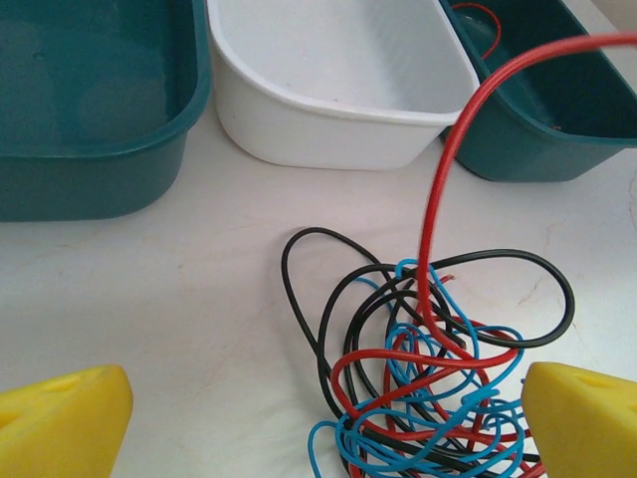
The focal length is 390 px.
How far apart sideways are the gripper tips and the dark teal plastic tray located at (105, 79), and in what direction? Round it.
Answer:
left by 0.13 m
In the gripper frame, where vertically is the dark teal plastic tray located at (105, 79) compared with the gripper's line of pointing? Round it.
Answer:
up by 0.06 m
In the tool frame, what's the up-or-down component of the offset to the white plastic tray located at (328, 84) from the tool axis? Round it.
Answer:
up by 0.05 m
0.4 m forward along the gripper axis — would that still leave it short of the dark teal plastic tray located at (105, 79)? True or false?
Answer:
false
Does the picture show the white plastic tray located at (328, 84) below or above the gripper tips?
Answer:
above
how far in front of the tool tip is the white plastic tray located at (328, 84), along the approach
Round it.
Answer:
0.24 m
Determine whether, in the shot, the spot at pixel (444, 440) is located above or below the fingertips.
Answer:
below
